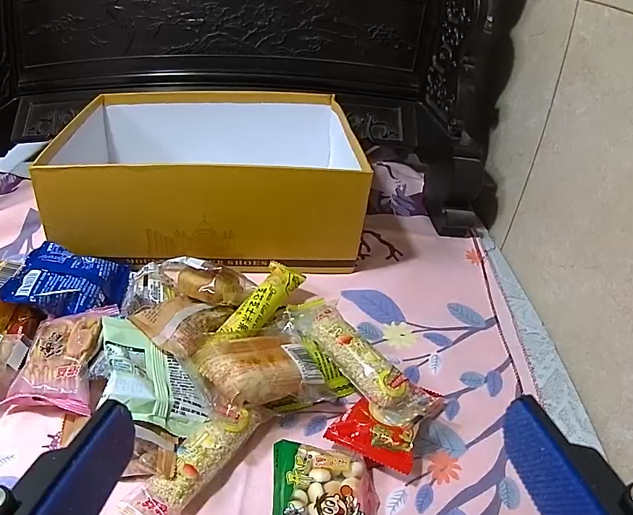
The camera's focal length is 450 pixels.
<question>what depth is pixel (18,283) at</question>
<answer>I'd say 0.340 metres.</answer>
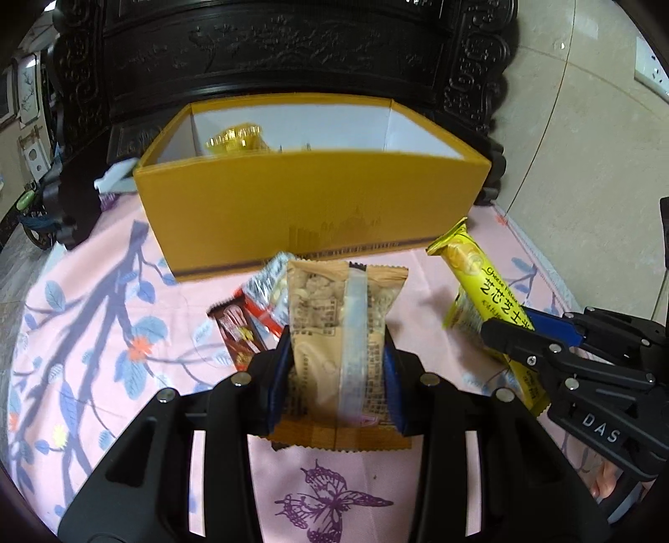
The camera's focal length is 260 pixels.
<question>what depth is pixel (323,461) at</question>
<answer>I'd say 0.133 metres.</answer>
